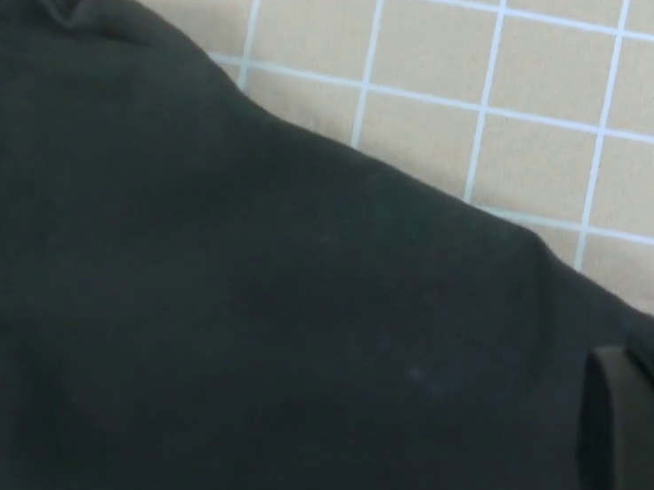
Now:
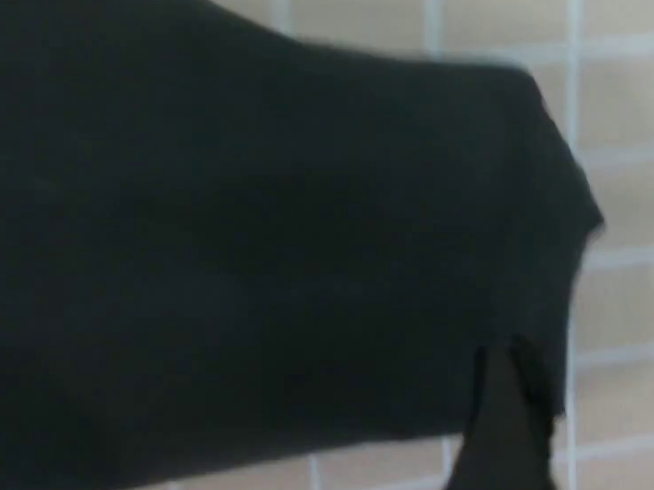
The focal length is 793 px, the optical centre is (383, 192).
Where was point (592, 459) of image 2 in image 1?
out of view
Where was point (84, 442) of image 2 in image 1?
out of view
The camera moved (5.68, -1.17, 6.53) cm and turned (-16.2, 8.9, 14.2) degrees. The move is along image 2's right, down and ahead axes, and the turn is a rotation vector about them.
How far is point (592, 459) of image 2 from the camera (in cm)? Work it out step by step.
Same point in image 1: out of view, so can't triangulate
Depth by eye ≈ 31.6 cm
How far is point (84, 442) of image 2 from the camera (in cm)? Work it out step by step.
Same point in image 1: out of view, so can't triangulate
Depth by eye ≈ 25.8 cm
